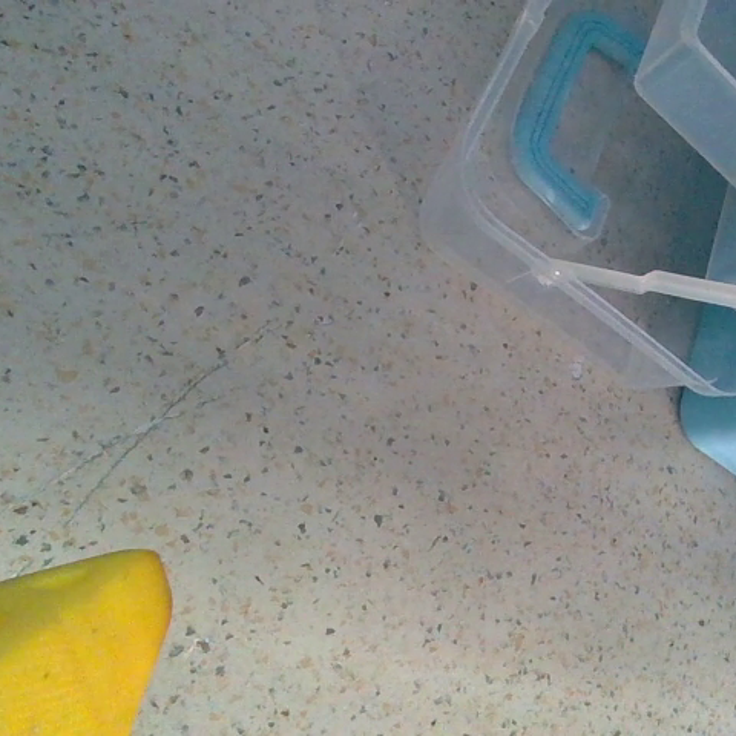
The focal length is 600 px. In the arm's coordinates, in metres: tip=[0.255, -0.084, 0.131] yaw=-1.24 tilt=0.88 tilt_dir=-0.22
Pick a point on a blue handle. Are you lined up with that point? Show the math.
Blue handle: pixel (571, 198)
Spot straight below the gripper: (266, 547)
Offset right in the image ≈ 0.127 m
Offset up in the image ≈ 0.157 m
Image right, in the arm's axes = (cos(yaw), sin(yaw)) = (cos(-1.24), sin(-1.24)) = (0.325, -0.946)
Image up, in the arm's axes = (-sin(yaw), cos(yaw)) = (0.946, 0.325)
Move = offset right · image right + offset up · image up = 0.127 · (0.325, -0.946) + 0.157 · (0.946, 0.325) = (0.190, -0.069) m
Target = tip + move = (0.255, -0.084) + (0.190, -0.069) = (0.445, -0.153) m
Distance to move = √(0.190² + (-0.069)²) = 0.202 m
Lined up (within 0.02 m)? 0.202 ≥ 0.02, so no
